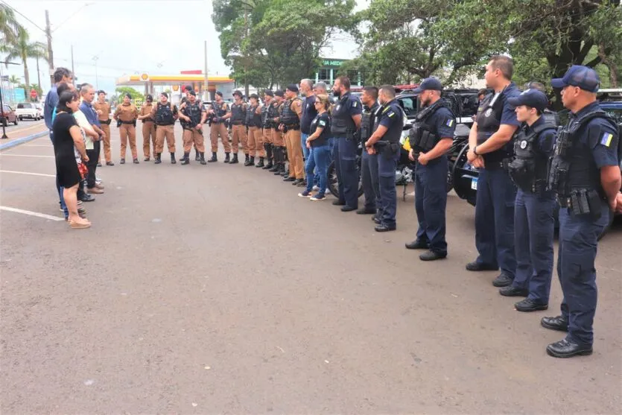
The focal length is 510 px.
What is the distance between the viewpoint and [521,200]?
13.6 feet

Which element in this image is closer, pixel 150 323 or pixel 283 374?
pixel 283 374

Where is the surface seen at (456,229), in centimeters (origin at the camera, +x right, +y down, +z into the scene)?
(193, 30, 671)

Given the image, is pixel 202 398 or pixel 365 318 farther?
pixel 365 318

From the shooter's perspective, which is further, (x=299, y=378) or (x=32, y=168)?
(x=32, y=168)

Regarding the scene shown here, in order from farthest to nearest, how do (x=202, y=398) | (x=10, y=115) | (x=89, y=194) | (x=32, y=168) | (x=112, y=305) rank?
1. (x=10, y=115)
2. (x=32, y=168)
3. (x=89, y=194)
4. (x=112, y=305)
5. (x=202, y=398)

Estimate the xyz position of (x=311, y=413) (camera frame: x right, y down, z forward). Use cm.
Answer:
(0, 112, 276)

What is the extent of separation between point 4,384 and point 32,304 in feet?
4.30

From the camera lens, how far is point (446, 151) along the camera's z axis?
526 centimetres

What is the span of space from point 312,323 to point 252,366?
2.42 ft

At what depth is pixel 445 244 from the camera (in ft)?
17.9

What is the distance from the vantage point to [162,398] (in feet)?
9.50

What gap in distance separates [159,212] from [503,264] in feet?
16.4

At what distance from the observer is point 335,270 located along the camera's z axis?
16.6 ft

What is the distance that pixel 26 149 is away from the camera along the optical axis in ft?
56.3

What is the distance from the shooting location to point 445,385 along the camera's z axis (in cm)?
304

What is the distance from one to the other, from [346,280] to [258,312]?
1057 millimetres

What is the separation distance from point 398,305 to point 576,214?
1.56 metres

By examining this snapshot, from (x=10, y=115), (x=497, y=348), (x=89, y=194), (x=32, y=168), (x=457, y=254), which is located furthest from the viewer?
(x=10, y=115)

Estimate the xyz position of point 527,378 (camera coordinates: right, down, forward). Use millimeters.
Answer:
(1339, 1054, 3127)

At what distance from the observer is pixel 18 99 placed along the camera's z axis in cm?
6191

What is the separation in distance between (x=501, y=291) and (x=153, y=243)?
386cm

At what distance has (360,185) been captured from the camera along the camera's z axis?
859 centimetres
